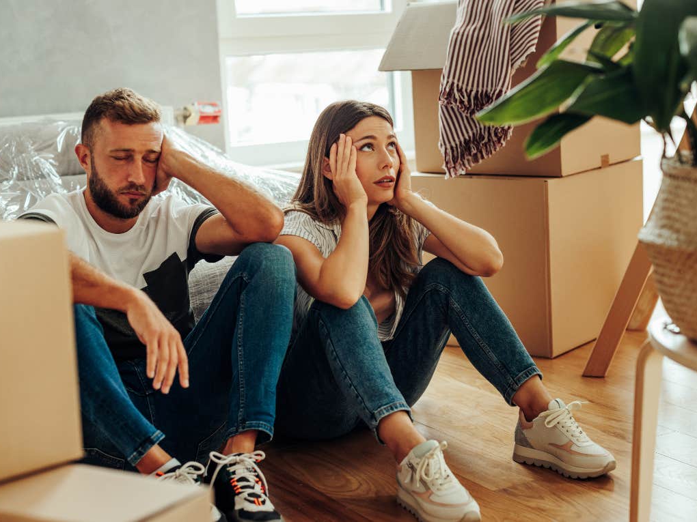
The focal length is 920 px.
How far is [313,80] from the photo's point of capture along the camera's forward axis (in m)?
3.36

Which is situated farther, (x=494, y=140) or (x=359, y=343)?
(x=494, y=140)

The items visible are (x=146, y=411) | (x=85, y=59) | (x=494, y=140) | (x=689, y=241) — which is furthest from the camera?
(x=85, y=59)

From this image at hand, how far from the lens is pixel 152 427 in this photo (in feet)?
4.69

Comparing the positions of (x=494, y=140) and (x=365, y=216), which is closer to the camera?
(x=365, y=216)

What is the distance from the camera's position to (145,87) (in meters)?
2.76

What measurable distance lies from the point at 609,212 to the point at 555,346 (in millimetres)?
415

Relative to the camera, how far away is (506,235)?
2403 millimetres

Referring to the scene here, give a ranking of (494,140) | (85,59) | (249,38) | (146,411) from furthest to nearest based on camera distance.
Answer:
(249,38), (85,59), (494,140), (146,411)

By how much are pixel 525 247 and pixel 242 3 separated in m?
1.41

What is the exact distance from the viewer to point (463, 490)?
151 cm

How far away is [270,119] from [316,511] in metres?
1.98

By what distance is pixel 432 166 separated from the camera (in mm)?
2597

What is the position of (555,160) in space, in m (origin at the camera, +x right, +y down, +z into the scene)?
(0.53, -0.26, 2.32)

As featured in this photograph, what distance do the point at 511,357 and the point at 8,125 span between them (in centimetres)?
137

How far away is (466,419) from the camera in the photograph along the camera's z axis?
201 cm

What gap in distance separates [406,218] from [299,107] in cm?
157

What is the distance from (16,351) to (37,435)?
0.09m

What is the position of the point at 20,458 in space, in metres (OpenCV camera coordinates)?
(-0.30, 0.18, 0.85)

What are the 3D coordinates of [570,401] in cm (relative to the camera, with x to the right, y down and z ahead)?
(51, 32, 209)

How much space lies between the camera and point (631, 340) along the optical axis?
2.51m

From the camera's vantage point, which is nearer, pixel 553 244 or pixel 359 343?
pixel 359 343

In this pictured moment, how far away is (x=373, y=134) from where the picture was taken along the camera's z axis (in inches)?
71.7
